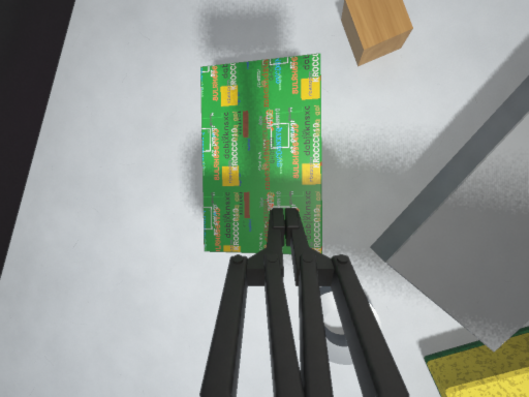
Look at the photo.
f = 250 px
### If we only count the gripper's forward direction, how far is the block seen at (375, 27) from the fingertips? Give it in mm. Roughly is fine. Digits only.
112

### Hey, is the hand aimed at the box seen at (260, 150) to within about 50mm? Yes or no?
yes

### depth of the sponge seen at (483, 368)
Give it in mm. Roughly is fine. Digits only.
186

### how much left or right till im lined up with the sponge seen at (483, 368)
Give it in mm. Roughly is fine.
148 right

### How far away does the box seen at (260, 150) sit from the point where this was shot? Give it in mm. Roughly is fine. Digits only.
157

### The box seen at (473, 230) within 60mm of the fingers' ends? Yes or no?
no

